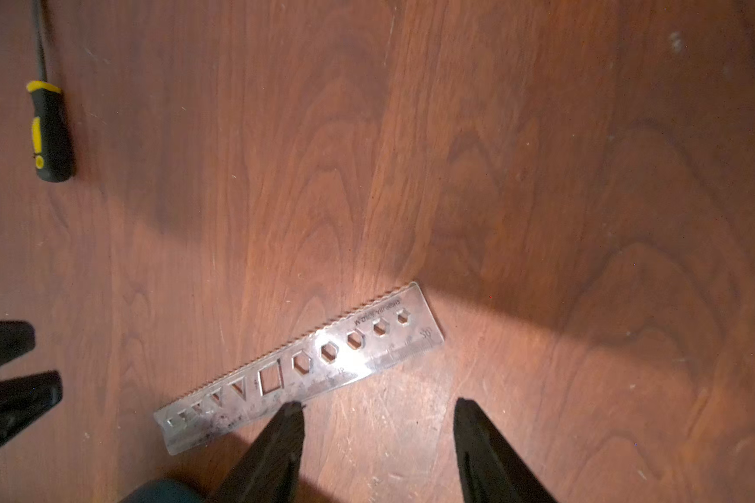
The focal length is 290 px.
Up or down, in the image from the gripper's camera, to point the fingers at the screwdriver?

Up.

how far r the fingers from the ruler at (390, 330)

52 mm.

how far left-right is the screwdriver relative to the hand

222 mm left.

would 80 mm of forward travel leave the gripper short of the screwdriver

Yes.

